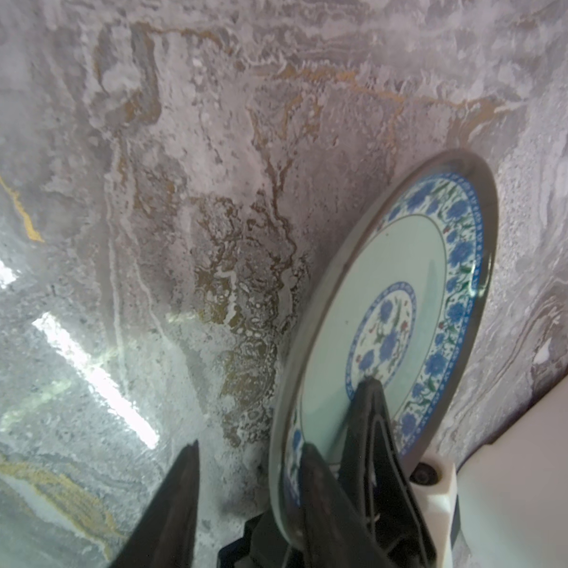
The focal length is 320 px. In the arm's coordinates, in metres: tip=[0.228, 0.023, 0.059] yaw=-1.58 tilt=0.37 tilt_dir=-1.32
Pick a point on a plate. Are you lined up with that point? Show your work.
Plate: at (390, 322)
Spot straight below the gripper: (204, 363)
Gap right in the picture ≈ 0.083 m
Gap up in the picture ≈ 0.011 m
Picture right, in the arm's axes = (cos(yaw), sin(yaw)) = (cos(-1.58), sin(-1.58)) = (-0.009, -1.000)
Picture up, in the arm's axes = (-sin(yaw), cos(yaw)) = (1.000, -0.009)
Move = gap right × picture right + gap up × picture up = 0.083 × (-0.009, -1.000) + 0.011 × (1.000, -0.009) = (0.010, -0.083) m
Goal = tip + move = (0.228, 0.023) + (0.010, -0.083) = (0.238, -0.060) m
Distance to move = √(0.010² + (-0.083)²) = 0.084 m
Lined up (within 0.02 m)? 0.084 ≥ 0.02, so no
